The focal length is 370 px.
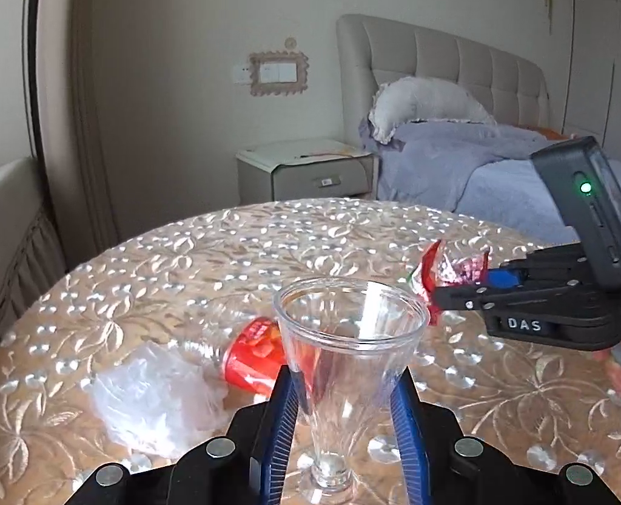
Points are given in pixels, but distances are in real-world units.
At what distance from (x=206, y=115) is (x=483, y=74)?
1.636 m

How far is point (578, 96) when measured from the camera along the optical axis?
2603mm

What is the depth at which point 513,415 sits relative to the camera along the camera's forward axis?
0.754 feet

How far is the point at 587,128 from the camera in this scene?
2610 mm

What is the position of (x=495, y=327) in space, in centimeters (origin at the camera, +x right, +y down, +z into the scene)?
(10.6, 4.1, 19.2)

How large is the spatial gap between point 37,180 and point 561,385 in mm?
1131

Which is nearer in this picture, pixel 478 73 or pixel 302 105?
pixel 302 105

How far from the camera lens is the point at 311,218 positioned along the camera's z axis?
571 mm

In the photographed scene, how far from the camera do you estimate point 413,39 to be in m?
1.633

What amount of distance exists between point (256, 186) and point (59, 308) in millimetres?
1114

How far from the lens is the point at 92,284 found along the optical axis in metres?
0.402

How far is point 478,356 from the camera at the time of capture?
0.957 ft

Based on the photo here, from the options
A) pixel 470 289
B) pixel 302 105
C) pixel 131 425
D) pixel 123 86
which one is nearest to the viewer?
pixel 131 425

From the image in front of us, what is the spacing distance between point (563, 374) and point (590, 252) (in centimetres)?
17.4

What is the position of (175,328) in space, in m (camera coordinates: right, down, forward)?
(-0.129, 0.069, 0.332)

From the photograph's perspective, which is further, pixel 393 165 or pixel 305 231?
pixel 393 165

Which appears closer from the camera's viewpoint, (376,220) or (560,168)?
(560,168)

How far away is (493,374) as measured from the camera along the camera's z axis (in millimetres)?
270

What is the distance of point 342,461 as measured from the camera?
108 millimetres

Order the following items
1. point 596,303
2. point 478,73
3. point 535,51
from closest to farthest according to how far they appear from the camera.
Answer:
point 596,303 → point 478,73 → point 535,51

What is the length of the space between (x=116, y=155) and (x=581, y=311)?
149.7 cm

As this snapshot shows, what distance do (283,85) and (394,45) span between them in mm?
583

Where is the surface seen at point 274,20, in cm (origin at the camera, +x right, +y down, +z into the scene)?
(-17.1, -99.3, 137.5)
